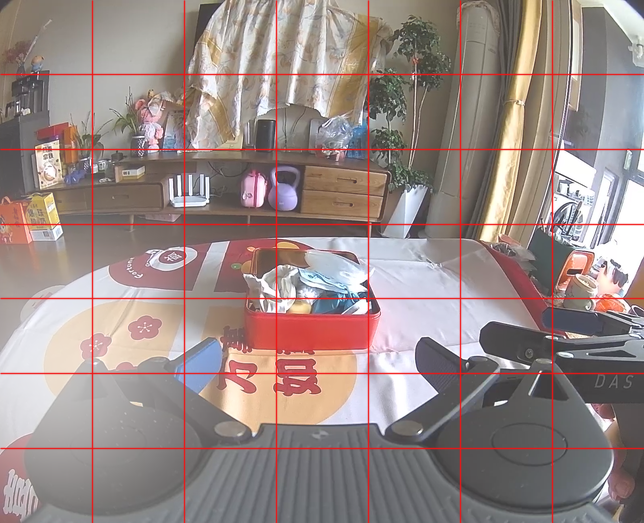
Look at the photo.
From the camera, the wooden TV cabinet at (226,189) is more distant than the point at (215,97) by 0.40 m.
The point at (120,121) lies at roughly 1.50 m from the camera.
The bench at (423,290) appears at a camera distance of 0.57 m.
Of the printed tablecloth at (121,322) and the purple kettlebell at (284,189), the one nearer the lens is the printed tablecloth.
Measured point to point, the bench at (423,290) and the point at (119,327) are 0.54 m apart.
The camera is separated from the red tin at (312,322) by 0.37 m.
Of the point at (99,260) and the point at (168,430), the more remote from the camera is the point at (99,260).
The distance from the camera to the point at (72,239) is 1.47 m.
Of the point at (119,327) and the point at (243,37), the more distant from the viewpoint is the point at (243,37).
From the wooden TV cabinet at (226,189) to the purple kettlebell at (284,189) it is 0.47 m.
